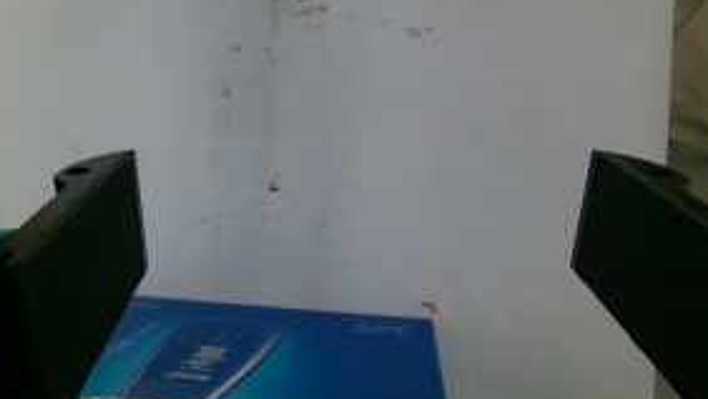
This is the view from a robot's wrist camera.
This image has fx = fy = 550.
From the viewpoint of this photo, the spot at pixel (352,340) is 0.34 m away.
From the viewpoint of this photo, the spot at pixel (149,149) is 0.39 m away.
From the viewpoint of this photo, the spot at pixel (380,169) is 0.38 m away.
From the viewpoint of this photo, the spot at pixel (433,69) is 0.37 m away.
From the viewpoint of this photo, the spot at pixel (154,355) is 0.29 m away.
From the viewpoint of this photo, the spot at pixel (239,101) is 0.38 m away.
